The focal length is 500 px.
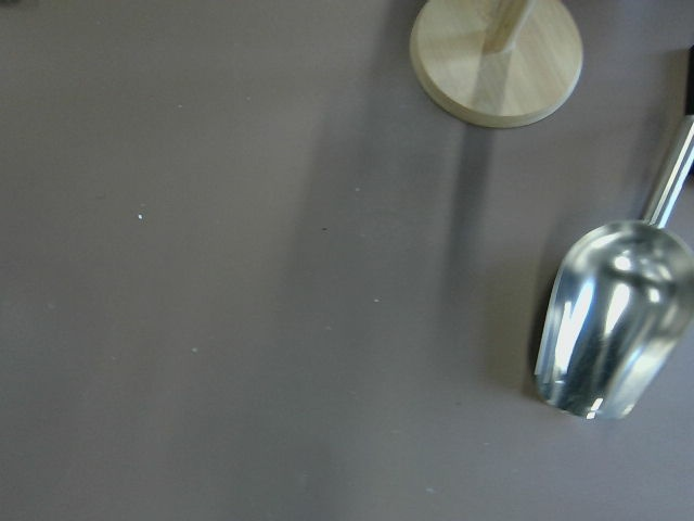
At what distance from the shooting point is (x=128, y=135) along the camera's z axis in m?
0.395

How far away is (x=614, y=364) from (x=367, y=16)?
1.053 ft

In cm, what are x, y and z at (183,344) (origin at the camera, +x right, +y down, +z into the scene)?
(-11.7, 6.1, 35.6)

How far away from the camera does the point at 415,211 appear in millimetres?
370

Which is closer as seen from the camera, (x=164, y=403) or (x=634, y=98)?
(x=164, y=403)

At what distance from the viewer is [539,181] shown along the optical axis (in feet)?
1.218

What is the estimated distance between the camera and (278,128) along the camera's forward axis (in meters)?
0.390

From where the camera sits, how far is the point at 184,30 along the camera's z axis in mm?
414

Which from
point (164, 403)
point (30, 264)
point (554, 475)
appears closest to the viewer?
point (554, 475)

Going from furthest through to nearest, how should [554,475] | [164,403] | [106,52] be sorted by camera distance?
1. [106,52]
2. [164,403]
3. [554,475]

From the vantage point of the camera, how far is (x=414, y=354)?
347 mm

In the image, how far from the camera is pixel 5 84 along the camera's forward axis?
410 mm

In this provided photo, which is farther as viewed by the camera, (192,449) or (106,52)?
(106,52)

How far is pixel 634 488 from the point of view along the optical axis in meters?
0.321

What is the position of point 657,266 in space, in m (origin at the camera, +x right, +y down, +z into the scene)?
(0.204, 0.005, 0.331)

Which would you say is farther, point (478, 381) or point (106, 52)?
point (106, 52)

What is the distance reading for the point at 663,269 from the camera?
33.0cm

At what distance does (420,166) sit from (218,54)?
18.9 cm

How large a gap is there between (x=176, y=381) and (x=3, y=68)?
30.1 cm

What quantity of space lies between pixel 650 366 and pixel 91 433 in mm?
379

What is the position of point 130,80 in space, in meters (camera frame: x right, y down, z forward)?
(-0.176, -0.144, 0.406)

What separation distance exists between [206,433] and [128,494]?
2.52 inches

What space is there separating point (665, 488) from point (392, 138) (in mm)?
301
